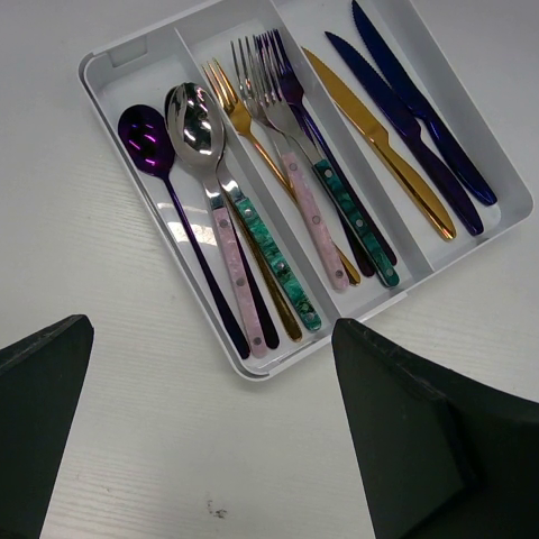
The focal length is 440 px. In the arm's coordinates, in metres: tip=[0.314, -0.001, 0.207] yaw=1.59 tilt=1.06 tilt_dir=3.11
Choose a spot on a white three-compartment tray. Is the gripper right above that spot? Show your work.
White three-compartment tray: pixel (103, 71)
Going straight down, the gripper lands at: (196, 341)
Error right in the picture: about -0.076 m
Error up in the picture: about 0.205 m
Picture right, in the arm's axes = (cos(yaw), sin(yaw)) = (cos(1.59), sin(1.59)) = (-0.019, 1.000)
Picture up, in the arm's axes = (-sin(yaw), cos(yaw)) = (-1.000, -0.019)
Move = error right * picture right + error up * picture up = -0.076 * (-0.019, 1.000) + 0.205 * (-1.000, -0.019) = (-0.204, -0.080) m
New position = tip + move = (0.314, -0.001) + (-0.204, -0.080) = (0.110, -0.081) m
Distance to move = sqrt((-0.204)^2 + (-0.080)^2) = 0.219 m
Lined up (within 0.02 m)? 0.219 >= 0.02, so no
